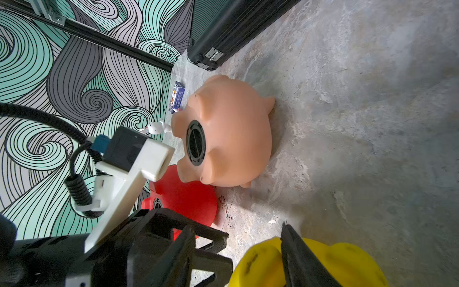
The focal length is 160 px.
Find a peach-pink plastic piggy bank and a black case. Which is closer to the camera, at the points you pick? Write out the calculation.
Peach-pink plastic piggy bank: at (222, 128), depth ≈ 14.1 cm
Black case: at (227, 22), depth ≈ 23.2 cm
Depths: 14.1 < 23.2
Answer: peach-pink plastic piggy bank
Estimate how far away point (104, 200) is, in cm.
13.7
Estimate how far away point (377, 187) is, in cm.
12.0
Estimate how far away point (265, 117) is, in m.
0.169
